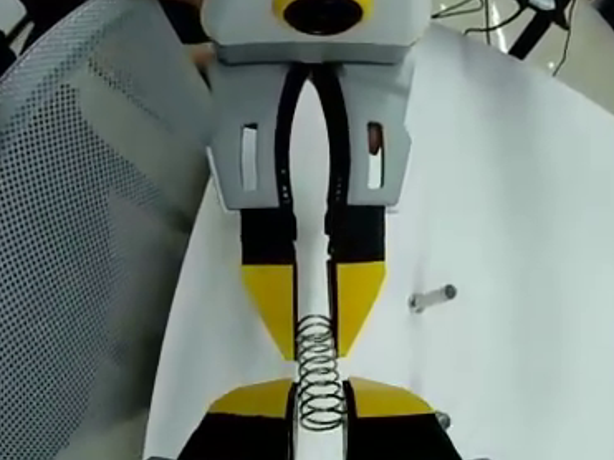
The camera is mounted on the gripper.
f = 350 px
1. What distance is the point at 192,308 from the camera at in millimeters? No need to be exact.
260 mm
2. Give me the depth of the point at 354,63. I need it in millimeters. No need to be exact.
125 mm
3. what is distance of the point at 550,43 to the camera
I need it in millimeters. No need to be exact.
1875 mm
